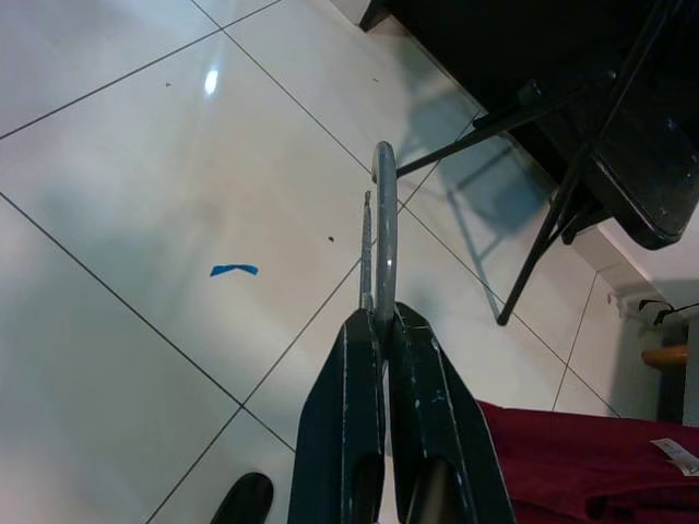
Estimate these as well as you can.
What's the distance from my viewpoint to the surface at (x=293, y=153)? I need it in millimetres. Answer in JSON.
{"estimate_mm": 933}

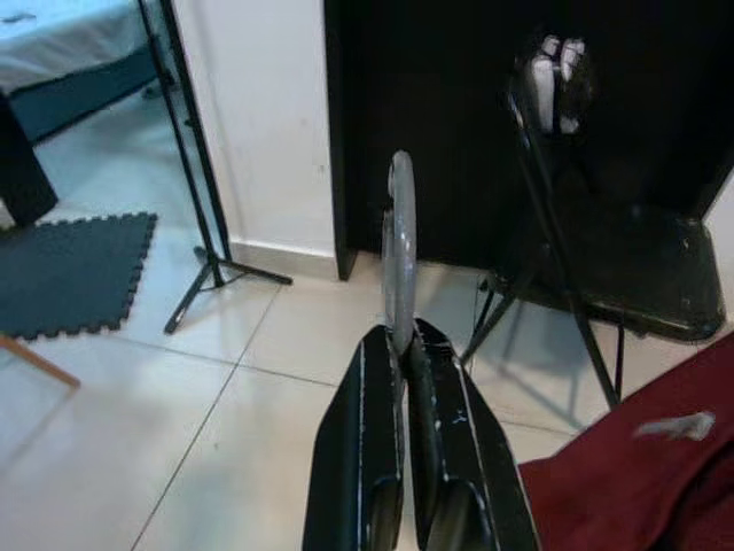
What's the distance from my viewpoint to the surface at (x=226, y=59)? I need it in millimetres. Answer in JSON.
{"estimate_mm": 1017}

